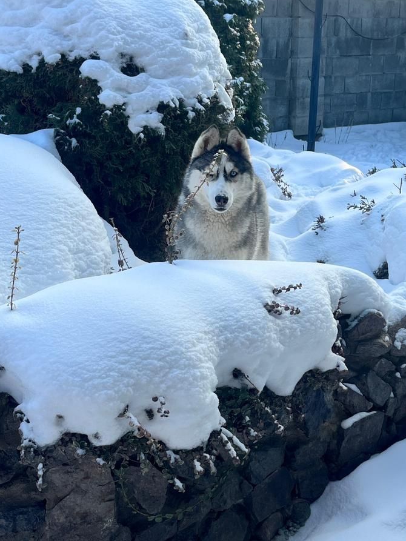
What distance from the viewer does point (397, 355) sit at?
3596 millimetres

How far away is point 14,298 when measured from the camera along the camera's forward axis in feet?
10.8

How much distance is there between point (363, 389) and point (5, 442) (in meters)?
1.86

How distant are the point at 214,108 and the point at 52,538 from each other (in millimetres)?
3522

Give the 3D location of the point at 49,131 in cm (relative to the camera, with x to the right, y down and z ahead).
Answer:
(-109, -99, 479)

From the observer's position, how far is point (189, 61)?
16.4ft

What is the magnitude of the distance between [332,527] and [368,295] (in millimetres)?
1237

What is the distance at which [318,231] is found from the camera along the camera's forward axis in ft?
19.1

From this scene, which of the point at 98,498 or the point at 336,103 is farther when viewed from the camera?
the point at 336,103

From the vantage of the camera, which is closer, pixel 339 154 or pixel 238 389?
pixel 238 389

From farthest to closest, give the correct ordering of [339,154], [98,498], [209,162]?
[339,154] > [209,162] > [98,498]

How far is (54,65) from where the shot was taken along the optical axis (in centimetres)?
468

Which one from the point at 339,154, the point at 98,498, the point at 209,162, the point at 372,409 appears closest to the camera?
the point at 98,498

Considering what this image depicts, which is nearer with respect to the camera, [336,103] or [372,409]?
[372,409]

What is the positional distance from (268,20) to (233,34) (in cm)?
386

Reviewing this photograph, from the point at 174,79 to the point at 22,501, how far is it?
3.31m

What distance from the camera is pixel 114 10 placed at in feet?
16.1

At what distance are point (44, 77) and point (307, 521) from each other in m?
3.42

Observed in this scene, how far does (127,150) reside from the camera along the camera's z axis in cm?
473

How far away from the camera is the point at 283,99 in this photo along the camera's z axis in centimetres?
1202

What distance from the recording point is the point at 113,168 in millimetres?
4798

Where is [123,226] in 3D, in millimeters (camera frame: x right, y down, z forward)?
(-618, -341, 5169)

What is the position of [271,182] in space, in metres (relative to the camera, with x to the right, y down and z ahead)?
(0.78, -0.98, 7.44)
